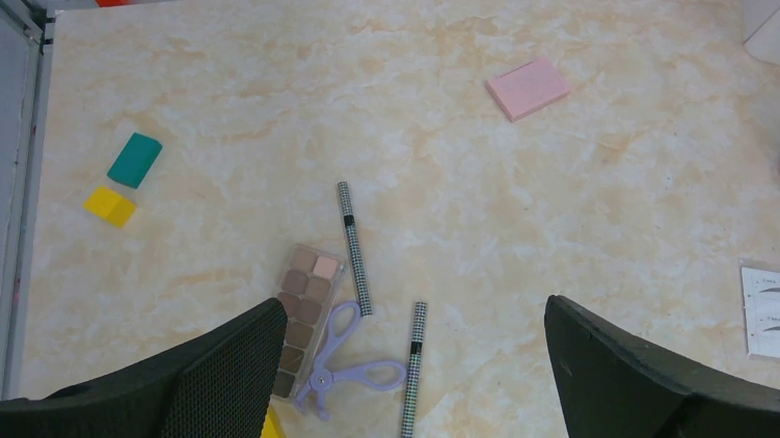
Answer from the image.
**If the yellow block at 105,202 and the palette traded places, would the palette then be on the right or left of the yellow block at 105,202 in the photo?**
left

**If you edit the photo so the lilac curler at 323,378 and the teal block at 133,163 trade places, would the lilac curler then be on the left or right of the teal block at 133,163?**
left

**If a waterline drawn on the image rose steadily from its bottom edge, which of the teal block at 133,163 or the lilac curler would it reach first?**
the lilac curler

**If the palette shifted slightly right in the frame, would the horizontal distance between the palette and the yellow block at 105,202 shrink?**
no

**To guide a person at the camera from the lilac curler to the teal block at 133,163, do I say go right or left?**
left

